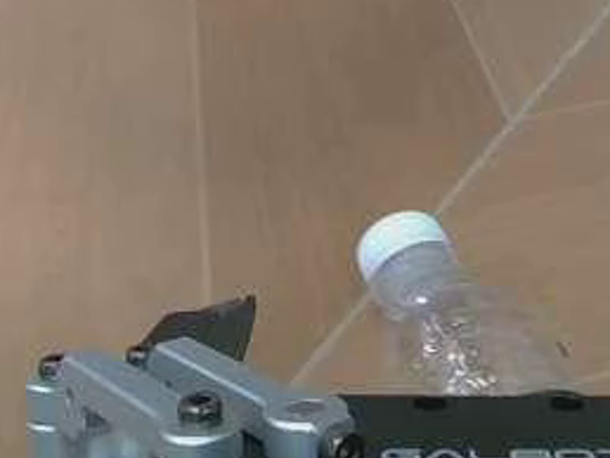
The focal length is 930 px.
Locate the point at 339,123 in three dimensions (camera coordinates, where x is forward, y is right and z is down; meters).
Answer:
(0.435, 0.016, -0.050)

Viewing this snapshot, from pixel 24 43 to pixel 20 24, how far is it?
2.2cm

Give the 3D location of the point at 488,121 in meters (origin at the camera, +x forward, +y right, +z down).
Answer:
(0.421, 0.085, -0.049)

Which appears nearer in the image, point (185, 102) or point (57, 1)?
point (185, 102)

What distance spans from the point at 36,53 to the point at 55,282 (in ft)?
0.564

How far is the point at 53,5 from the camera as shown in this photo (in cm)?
54.6

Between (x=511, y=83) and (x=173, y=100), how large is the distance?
0.546 feet

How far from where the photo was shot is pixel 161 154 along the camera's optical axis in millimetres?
438

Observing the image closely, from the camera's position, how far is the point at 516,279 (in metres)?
0.354

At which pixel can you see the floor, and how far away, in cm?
[43,123], 46.7 cm

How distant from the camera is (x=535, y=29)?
465 millimetres

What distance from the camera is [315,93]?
45.4 centimetres

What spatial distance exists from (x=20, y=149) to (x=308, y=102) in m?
0.137

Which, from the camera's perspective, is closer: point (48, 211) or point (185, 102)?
point (48, 211)

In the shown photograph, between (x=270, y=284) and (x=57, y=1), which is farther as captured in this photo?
(x=57, y=1)

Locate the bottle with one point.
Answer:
(448, 317)

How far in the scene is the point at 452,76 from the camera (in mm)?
447

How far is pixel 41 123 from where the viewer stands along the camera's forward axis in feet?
1.534

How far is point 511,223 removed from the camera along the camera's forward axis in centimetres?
37.5
